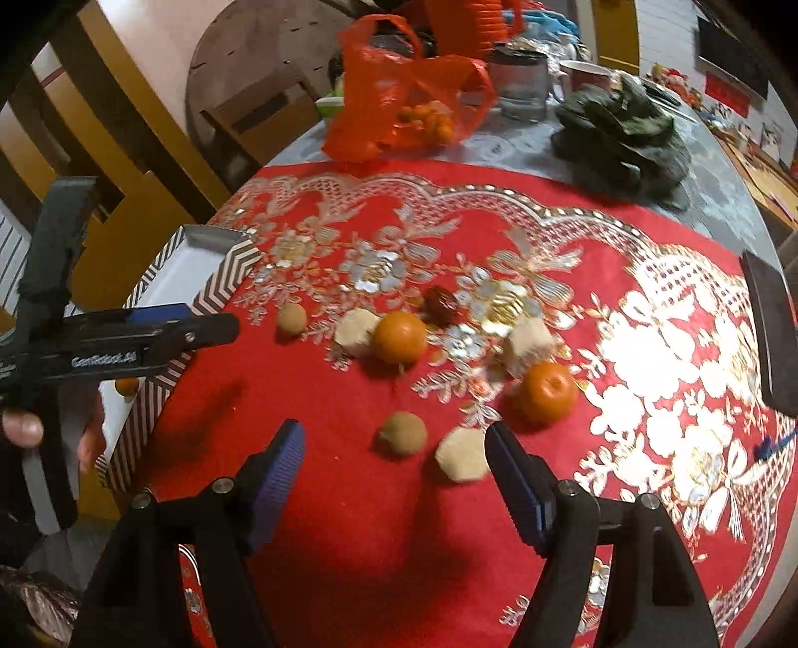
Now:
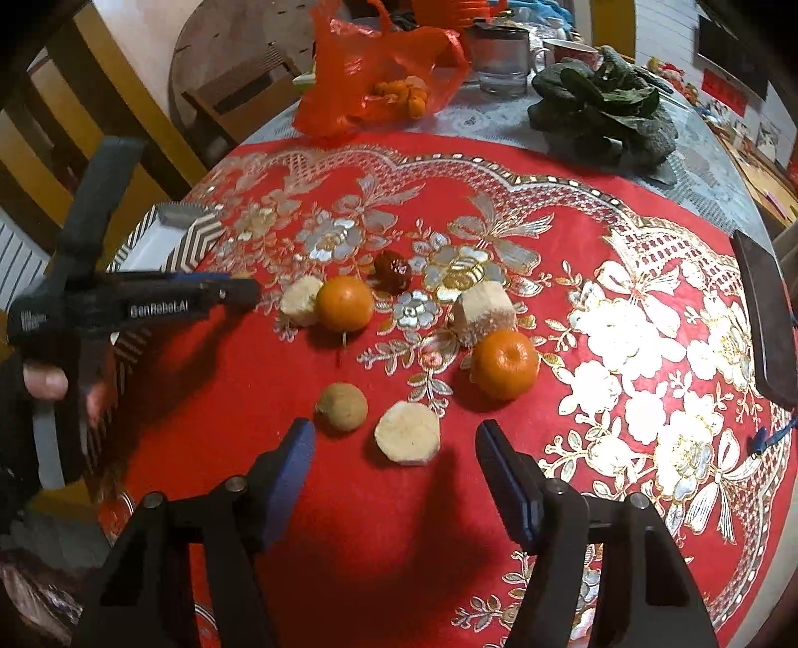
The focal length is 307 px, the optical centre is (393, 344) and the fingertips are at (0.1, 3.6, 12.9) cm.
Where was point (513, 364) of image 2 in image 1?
[556, 392]
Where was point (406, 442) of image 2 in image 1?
[464, 464]
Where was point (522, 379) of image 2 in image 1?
[563, 405]
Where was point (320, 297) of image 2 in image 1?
[378, 332]
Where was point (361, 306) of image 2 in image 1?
[418, 341]
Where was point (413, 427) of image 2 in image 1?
[470, 451]
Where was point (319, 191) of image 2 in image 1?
[357, 220]
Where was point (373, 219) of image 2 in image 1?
[416, 251]
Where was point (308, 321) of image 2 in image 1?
[361, 352]
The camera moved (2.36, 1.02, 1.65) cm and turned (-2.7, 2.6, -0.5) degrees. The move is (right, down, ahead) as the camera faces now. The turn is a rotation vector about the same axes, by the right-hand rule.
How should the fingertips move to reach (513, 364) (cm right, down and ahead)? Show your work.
Match in image 1: (556, 392)
Lens distortion: too large to triangulate
Estimated depth ~ 12.7 cm
Right of the camera ~ 5.2 cm
Down from the camera ~ 0.9 cm
From the fingertips = (right, down, depth) - fingertips = (5.2, 0.9, 12.7) - (0.1, 3.6, 12.9) = (5.1, -2.7, -0.2) cm
Would the fingertips close on that exact spot? no
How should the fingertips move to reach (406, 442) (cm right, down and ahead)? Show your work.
Match in image 1: (464, 464)
Lens distortion: too large to triangulate
Estimated depth ~ 13.4 cm
Right of the camera ~ 0.6 cm
Down from the camera ~ 4.5 cm
From the fingertips = (right, down, depth) - fingertips = (0.6, 4.5, 13.4) - (0.1, 3.6, 12.9) = (0.5, 0.9, 0.5) cm
Would the fingertips close on that exact spot? yes
